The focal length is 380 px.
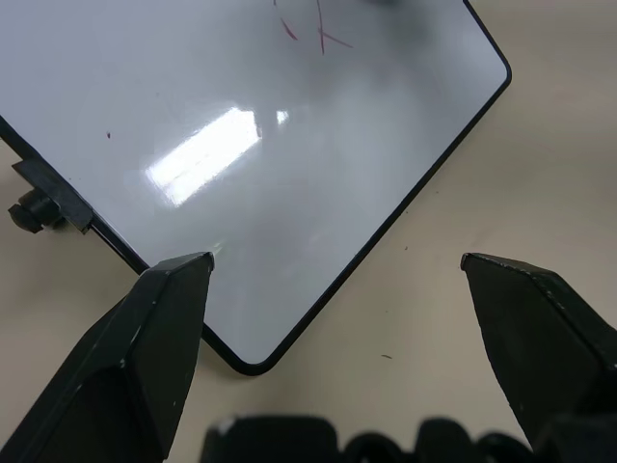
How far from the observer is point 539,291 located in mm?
73

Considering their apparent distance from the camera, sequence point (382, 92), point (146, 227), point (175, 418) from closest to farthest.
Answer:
point (175, 418)
point (146, 227)
point (382, 92)

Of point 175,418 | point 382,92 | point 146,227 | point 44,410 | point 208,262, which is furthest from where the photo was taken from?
point 382,92

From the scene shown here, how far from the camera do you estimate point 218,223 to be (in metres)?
0.158

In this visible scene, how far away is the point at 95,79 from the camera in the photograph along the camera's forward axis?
144mm

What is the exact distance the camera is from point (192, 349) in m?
0.085

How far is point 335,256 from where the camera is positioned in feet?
0.589

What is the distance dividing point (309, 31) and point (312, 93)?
34 millimetres

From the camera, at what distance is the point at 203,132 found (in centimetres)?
16.1

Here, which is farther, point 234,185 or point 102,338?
point 234,185

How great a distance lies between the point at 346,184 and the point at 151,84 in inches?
3.82

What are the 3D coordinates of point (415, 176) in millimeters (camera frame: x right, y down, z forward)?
(58, -32, 210)

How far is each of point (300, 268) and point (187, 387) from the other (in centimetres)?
9.4

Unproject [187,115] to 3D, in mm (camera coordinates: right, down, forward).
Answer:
(-51, -50, 159)

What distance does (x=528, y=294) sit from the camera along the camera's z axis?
0.248ft

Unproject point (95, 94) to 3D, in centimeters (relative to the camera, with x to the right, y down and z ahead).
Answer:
(-8.1, -5.3, 14.4)

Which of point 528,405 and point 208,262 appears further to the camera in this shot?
point 208,262

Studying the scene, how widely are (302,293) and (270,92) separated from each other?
9.5 centimetres

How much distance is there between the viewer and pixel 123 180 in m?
0.145

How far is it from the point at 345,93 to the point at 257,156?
6.3cm

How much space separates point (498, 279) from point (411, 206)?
0.126 m

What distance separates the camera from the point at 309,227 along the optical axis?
0.176 meters
